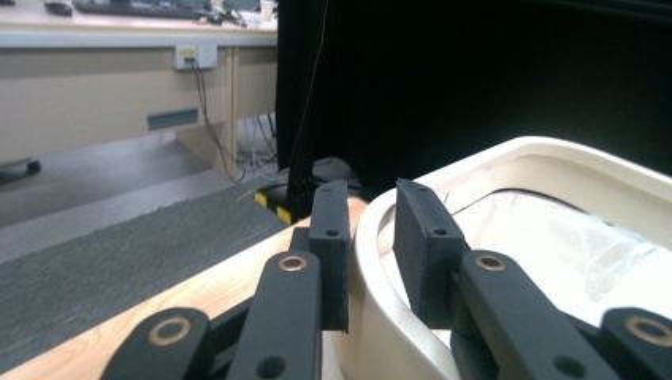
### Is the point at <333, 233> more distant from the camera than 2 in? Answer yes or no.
Yes.

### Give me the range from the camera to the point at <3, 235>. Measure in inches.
47.6 in.

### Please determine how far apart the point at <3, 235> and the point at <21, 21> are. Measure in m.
0.735 m.

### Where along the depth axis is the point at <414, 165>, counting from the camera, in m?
1.403 m.

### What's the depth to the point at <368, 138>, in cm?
151.6 cm.

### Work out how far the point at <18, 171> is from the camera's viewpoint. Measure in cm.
148.0 cm.

